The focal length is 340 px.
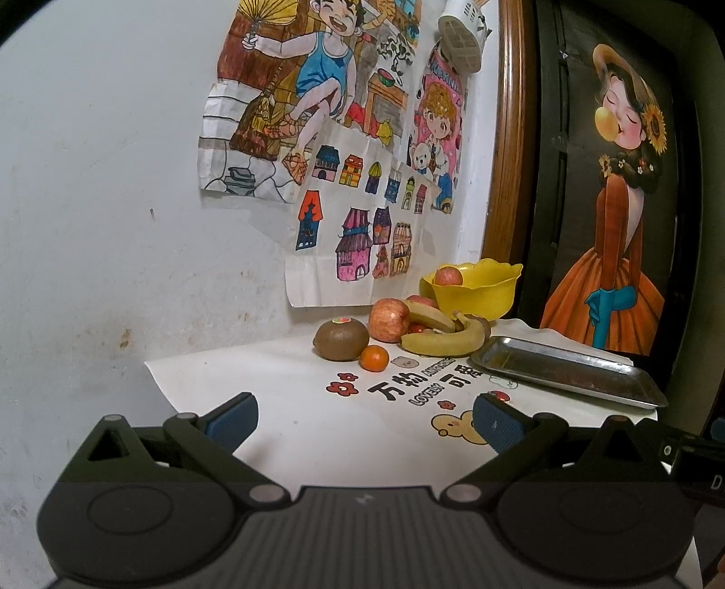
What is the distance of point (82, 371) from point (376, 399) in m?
0.297

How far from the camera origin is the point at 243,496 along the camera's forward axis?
0.057 m

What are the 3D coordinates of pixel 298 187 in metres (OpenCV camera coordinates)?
(-0.084, -0.160, 0.399)

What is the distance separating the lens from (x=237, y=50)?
0.839 feet

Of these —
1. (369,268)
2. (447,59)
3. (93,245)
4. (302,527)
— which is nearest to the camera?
(302,527)

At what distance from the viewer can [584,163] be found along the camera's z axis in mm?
888

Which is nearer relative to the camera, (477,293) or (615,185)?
(477,293)

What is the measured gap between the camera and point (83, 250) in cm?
21.4

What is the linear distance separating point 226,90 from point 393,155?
32.7cm

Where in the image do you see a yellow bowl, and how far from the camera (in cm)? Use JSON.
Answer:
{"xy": [480, 294], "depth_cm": 62.7}

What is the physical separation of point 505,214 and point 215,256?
0.734m

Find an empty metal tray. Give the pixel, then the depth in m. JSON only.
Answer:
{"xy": [562, 369], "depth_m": 0.463}

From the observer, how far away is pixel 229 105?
0.280 meters

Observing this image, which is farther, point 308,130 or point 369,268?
point 369,268

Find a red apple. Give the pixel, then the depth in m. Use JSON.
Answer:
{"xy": [389, 319], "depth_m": 0.483}

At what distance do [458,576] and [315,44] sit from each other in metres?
0.496

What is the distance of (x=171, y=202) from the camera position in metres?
0.275

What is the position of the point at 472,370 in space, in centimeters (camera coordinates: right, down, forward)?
(14.8, 7.7, 44.0)

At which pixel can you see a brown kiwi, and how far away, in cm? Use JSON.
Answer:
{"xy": [341, 340], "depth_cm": 38.6}

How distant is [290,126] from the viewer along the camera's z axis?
14.13 inches

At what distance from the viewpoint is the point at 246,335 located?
1.291 feet
